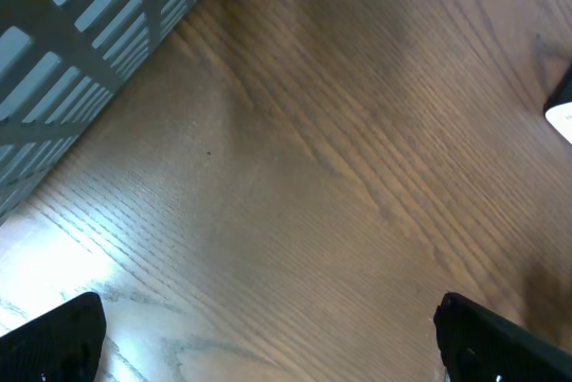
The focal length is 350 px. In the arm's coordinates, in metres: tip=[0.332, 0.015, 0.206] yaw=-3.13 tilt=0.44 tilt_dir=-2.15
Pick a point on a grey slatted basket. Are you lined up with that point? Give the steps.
Grey slatted basket: at (33, 59)
Where the gripper would land: (203, 206)
Error right in the image ≈ -0.067 m
Error up in the image ≈ 0.074 m
Image right, in the arm's axes = (cos(yaw), sin(yaw)) = (cos(-3.13), sin(-3.13)) = (-1.000, -0.012)
Image up, in the arm's axes = (-sin(yaw), cos(yaw)) = (0.012, -1.000)
Move = error right × image right + error up × image up = -0.067 × (-1.000, -0.012) + 0.074 × (0.012, -1.000) = (0.068, -0.073) m
New position = tip + move = (0.332, 0.015) + (0.068, -0.073) = (0.400, -0.058) m
Length of the move = √(0.068² + (-0.073)²) = 0.100 m
Lined up (within 0.02 m)? 0.100 ≥ 0.02, so no
